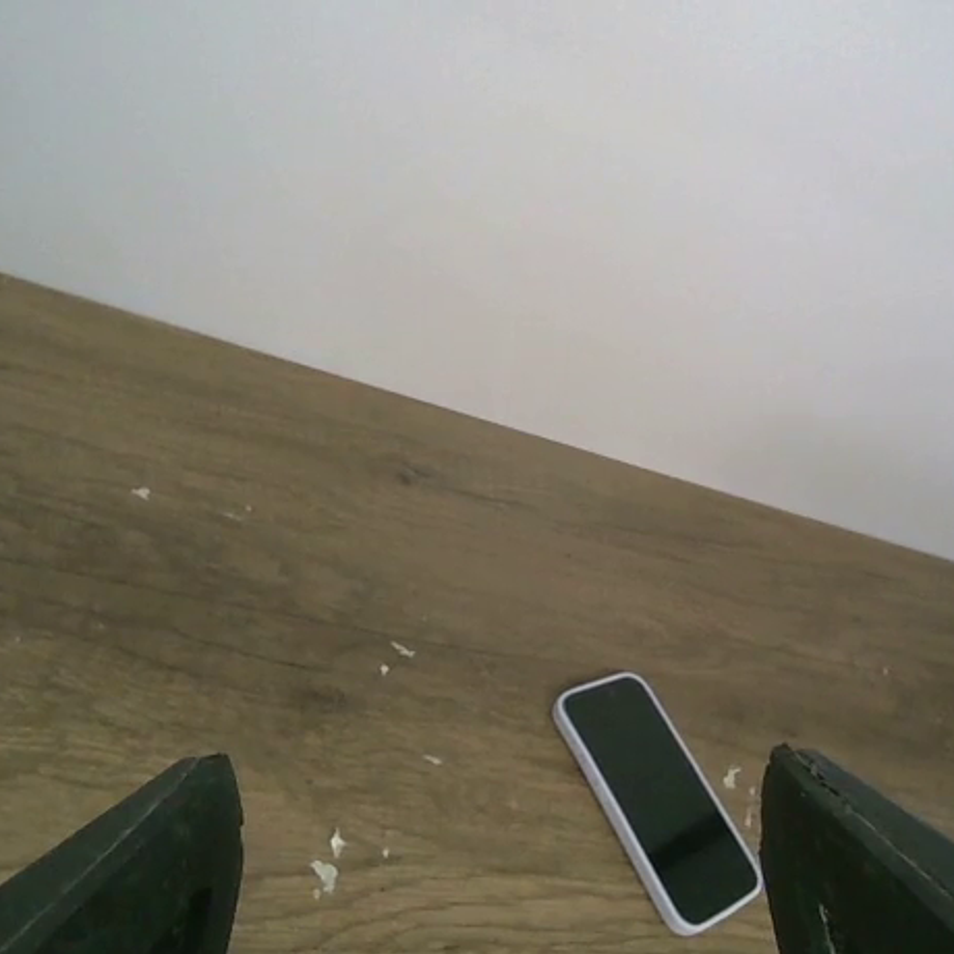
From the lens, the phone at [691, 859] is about 0.47 m away.
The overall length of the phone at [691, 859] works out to 0.15 m.
